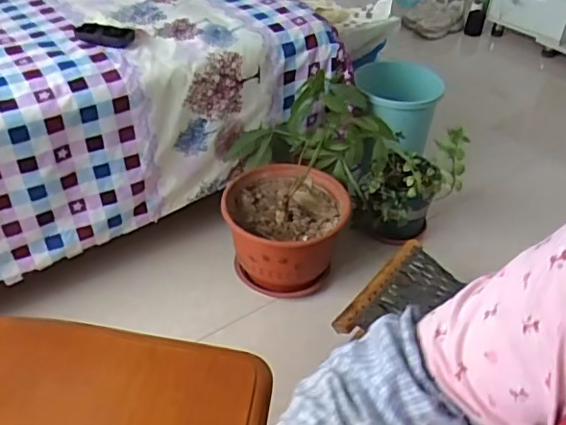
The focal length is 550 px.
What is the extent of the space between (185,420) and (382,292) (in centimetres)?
56.5

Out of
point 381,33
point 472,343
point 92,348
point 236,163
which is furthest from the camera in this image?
point 381,33

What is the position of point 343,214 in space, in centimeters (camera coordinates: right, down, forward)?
(12.3, 0.6, 112.9)

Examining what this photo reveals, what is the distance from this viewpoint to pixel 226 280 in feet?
4.20

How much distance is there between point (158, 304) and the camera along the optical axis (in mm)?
1221

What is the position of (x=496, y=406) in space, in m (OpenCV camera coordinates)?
(0.122, 0.111, 0.315)

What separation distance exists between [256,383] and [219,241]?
0.75 metres

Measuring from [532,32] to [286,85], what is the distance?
1468 millimetres

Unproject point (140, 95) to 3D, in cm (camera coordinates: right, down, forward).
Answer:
(-25.3, -20.7, 99.2)

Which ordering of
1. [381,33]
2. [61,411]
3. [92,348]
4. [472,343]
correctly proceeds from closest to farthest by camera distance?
[472,343]
[61,411]
[92,348]
[381,33]

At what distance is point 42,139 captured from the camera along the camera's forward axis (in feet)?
3.04

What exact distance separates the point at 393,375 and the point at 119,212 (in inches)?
33.96

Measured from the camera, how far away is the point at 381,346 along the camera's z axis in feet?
1.17

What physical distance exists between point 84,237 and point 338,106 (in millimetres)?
554

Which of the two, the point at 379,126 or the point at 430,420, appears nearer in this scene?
the point at 430,420

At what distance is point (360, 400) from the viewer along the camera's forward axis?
0.35 meters

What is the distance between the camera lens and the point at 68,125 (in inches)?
36.97

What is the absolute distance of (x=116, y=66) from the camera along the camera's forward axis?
98.4 centimetres

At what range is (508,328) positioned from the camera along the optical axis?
0.977ft

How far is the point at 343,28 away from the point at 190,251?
28.20 inches

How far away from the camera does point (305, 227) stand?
3.682 ft

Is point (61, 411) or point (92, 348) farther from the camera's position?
point (92, 348)

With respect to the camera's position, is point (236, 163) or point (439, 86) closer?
point (236, 163)
